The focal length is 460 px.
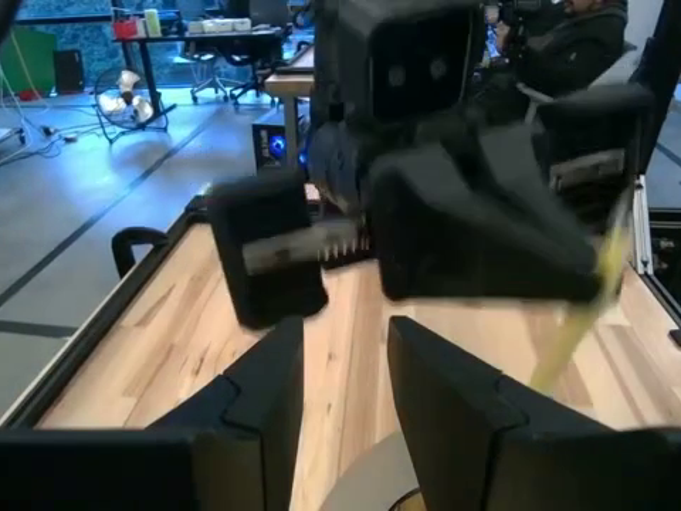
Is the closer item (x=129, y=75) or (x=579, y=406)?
(x=579, y=406)

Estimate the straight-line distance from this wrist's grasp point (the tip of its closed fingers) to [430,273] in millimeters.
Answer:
53

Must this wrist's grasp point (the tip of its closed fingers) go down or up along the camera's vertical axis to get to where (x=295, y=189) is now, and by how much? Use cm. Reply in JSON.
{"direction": "up", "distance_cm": 4.5}

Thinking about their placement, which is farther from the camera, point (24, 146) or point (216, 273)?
point (24, 146)

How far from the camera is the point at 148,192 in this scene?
9.530 ft

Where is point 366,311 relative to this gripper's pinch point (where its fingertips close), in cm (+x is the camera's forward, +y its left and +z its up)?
(50.2, -3.2, -5.4)

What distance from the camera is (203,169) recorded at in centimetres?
318.3

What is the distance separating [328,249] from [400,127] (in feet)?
0.181

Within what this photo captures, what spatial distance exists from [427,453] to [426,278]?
0.078m

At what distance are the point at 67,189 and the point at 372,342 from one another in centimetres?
310.9

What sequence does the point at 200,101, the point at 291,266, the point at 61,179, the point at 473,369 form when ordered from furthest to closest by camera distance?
1. the point at 200,101
2. the point at 61,179
3. the point at 291,266
4. the point at 473,369

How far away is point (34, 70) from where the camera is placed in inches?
164.83

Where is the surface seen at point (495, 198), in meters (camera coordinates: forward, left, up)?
(0.138, -0.045, 0.017)

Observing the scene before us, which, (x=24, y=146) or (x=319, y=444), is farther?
(x=24, y=146)

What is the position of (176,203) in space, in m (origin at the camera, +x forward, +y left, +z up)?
(2.741, 1.001, 0.316)

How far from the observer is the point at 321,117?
0.573ft

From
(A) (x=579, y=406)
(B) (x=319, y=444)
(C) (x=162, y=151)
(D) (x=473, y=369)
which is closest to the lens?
(D) (x=473, y=369)

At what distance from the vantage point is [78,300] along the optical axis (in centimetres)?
196.4

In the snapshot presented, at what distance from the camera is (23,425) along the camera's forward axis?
44.8 cm

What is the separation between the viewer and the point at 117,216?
2616 mm

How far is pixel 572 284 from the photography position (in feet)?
0.407

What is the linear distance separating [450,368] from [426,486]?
0.024 m

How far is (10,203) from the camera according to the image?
9.245ft

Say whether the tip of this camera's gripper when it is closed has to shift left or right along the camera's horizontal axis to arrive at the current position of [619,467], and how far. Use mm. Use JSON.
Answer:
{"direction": "right", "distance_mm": 22}

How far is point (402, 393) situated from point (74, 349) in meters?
0.554

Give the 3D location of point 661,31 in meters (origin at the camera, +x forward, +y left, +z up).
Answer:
(0.622, -0.413, 0.288)

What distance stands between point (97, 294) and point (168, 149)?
189.9cm
